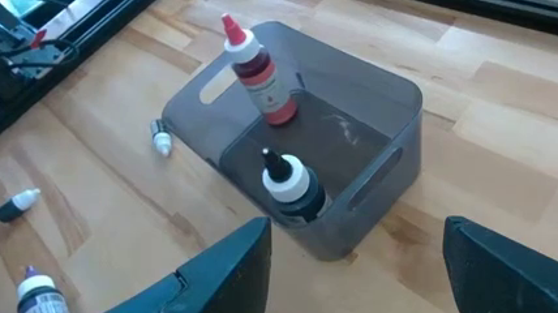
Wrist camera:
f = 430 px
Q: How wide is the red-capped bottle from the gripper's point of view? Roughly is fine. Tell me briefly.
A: The estimated width of the red-capped bottle is 0.03 meters.
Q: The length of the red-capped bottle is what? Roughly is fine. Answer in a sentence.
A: In real life, the red-capped bottle is about 0.12 meters long.
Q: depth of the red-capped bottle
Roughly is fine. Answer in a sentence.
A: The picture puts the red-capped bottle at a depth of 0.36 meters.
